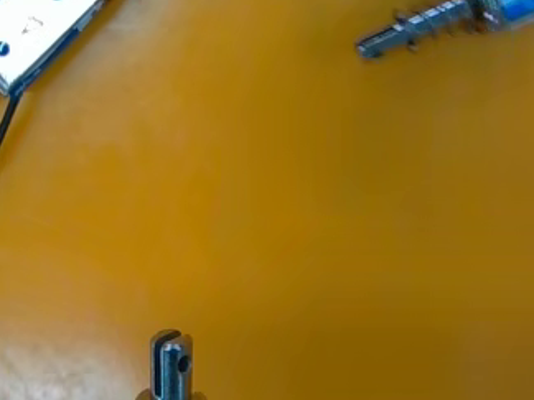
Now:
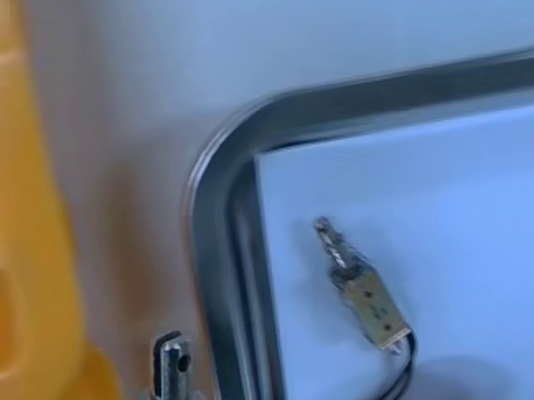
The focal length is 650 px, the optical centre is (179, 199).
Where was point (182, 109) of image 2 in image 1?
out of view
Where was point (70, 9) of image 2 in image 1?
out of view
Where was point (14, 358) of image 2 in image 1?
out of view
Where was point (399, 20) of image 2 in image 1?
out of view
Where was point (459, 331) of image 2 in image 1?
out of view
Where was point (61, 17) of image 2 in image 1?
out of view
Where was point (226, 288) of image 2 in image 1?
out of view
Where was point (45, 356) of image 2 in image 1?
out of view
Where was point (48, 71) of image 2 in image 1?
out of view
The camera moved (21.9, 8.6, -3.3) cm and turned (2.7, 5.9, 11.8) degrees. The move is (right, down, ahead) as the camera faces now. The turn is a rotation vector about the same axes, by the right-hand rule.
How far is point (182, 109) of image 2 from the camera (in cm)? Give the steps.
Match in image 1: out of view, so can't triangulate
Depth by eye: about 21.8 cm
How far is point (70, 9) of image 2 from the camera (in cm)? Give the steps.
Match in image 1: out of view, so can't triangulate
Depth by eye: about 20.7 cm
